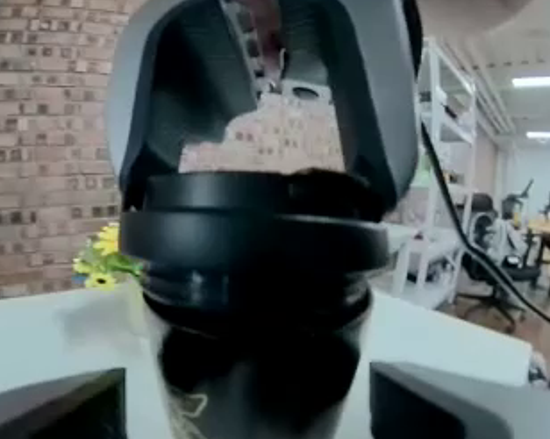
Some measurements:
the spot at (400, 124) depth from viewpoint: 8.5 cm
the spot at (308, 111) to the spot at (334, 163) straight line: 40.0 cm
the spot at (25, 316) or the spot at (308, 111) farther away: the spot at (308, 111)
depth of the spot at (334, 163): 181.0 cm
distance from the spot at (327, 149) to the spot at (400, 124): 174.1 cm
